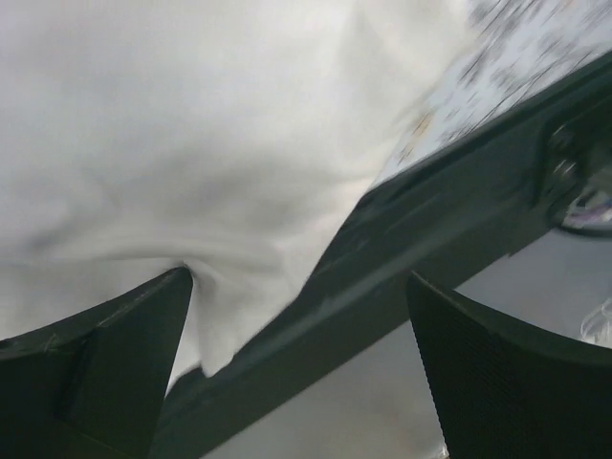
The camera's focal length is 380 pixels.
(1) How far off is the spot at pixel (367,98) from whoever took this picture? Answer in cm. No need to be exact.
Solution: 16
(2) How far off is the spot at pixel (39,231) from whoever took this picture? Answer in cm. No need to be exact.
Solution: 13
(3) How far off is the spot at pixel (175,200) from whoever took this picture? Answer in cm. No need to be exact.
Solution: 15
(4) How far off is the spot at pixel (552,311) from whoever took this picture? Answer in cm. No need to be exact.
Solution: 44
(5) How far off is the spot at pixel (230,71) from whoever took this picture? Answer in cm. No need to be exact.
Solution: 13
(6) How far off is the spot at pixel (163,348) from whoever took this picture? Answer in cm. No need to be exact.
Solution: 12
